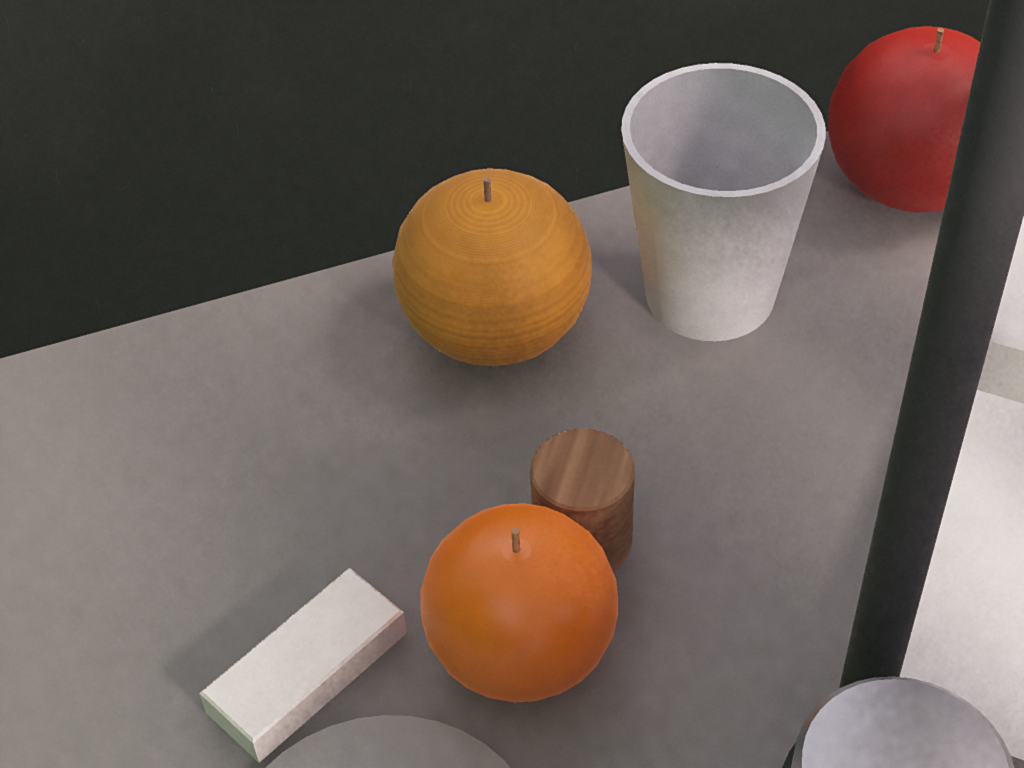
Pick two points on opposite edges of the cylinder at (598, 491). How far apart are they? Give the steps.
True size ≈ 4.0 cm
Edge pixels: (541, 444), (632, 519)
Size in the image = √((632 − 541)² + (519 − 444)²) = 118 px
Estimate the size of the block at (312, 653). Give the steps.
True size ≈ 6.8 cm
Edge pixels: (226, 730), (381, 594)
Size in the image = √((381 − 226)² + (730 − 594)²) = 206 px
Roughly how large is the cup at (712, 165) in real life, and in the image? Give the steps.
True size ≈ 10.4 cm
Edge pixels: (662, 324), (744, 65)
Size in the image = √((744 − 662)² + (324 − 65)²) = 272 px
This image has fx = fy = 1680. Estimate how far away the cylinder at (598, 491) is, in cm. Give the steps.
Depth = focal length × true size ÷ size in the image = 1680 × 4.0 ÷ 118 = 56.9 cm
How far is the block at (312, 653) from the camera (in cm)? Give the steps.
Depth = focal length × true size ÷ size in the image = 1680 × 6.8 ÷ 206 = 55.5 cm
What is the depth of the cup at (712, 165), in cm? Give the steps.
Depth = focal length × true size ÷ size in the image = 1680 × 10.4 ÷ 272 = 64.2 cm
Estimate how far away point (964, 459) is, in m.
0.592
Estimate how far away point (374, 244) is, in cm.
105.8
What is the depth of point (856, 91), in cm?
66.4
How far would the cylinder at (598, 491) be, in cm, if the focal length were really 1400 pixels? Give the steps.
Depth = focal length × true size ÷ size in the image = 1400 × 4.0 ÷ 118 = 47.5 cm
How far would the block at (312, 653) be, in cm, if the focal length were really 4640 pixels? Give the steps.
Depth = focal length × true size ÷ size in the image = 4640 × 6.8 ÷ 206 = 153.2 cm
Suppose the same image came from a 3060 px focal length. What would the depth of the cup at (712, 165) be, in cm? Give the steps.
Depth = focal length × true size ÷ size in the image = 3060 × 10.4 ÷ 272 = 117.0 cm
